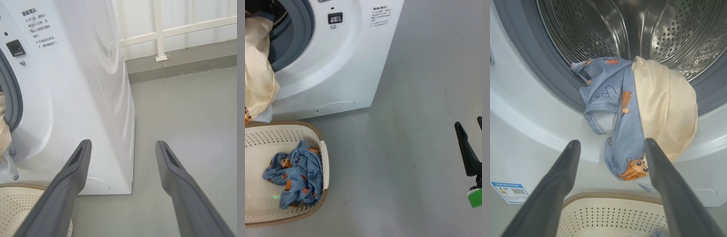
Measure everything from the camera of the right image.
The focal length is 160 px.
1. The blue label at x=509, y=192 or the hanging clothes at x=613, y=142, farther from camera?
blue label
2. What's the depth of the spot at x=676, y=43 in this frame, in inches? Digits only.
17.9
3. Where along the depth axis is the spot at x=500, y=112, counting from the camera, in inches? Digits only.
9.0
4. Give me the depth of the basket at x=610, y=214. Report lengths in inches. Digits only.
14.6
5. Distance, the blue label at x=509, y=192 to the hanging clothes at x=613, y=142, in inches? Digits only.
11.7
